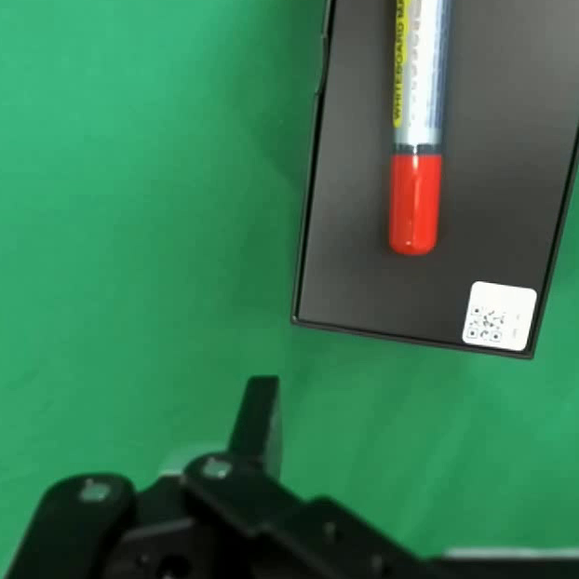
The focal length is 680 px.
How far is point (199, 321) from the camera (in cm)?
36.4
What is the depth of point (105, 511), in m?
0.103
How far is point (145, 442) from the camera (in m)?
0.387
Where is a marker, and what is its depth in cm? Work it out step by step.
Pixel: (409, 198)
Edge pixels: (392, 118), (442, 121)
Apparent size = √((442 - 392)² + (121 - 118)²) = 50 px
Real size ≈ 1.7 cm
Distance from the camera = focal length · real size / apparent size = 680 · 1.7 / 50 = 23.1 cm
